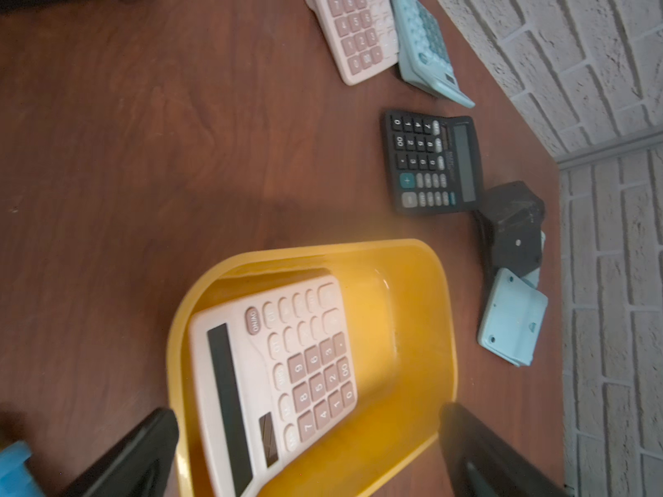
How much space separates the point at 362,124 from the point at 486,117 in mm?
335

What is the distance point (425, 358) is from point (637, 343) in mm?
635

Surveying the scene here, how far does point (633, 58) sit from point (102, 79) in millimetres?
816

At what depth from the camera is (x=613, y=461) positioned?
1.961 feet

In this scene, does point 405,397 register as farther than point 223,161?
Yes

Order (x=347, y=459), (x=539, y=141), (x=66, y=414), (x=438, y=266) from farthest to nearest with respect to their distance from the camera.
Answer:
(x=539, y=141) > (x=438, y=266) > (x=347, y=459) > (x=66, y=414)

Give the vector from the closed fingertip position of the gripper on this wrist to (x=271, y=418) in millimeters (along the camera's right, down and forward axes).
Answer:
(-34, 56, 91)

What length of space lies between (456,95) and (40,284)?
430mm

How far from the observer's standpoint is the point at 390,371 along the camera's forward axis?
303mm

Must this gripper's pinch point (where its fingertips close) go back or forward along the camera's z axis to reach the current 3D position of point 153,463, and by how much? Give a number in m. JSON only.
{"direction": "back", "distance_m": 0.017}

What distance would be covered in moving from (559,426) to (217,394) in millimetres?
781

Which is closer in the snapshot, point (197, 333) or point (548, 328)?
point (197, 333)

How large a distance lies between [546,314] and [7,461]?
79.3 cm

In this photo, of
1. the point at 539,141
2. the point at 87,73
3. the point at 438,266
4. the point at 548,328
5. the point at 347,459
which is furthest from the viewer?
the point at 539,141

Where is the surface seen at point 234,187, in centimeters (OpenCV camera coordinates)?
(-7.8, -4.5, 21.8)

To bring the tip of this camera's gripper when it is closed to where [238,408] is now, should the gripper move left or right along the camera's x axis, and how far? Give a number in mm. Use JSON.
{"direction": "left", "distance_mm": 51}

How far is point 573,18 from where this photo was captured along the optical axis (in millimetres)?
509

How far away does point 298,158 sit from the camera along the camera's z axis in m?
0.261

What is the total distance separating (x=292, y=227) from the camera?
9.78 inches

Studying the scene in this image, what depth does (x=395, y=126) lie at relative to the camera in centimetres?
33.5

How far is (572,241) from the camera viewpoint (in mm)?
750

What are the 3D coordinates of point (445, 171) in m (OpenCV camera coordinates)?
(0.145, -0.093, 0.374)

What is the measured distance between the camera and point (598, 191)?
0.743m

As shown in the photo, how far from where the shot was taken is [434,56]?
374mm

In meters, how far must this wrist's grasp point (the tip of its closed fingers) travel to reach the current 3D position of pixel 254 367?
0.099

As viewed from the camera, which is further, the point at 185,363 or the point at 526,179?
the point at 526,179

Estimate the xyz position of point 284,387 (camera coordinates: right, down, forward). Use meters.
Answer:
(-0.034, 0.093, 0.195)
